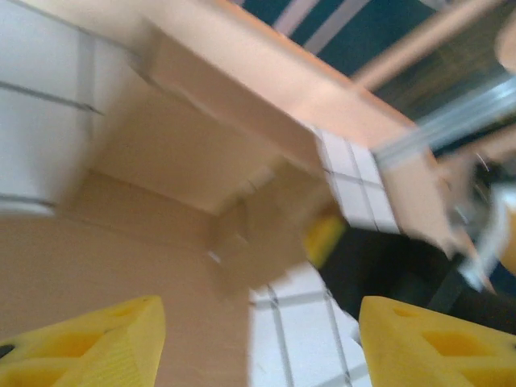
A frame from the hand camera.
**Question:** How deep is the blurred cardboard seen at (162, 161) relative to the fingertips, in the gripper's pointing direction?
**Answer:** About 18.7 cm.

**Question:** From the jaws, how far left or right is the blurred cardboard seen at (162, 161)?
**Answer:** Left by 8.3 cm.

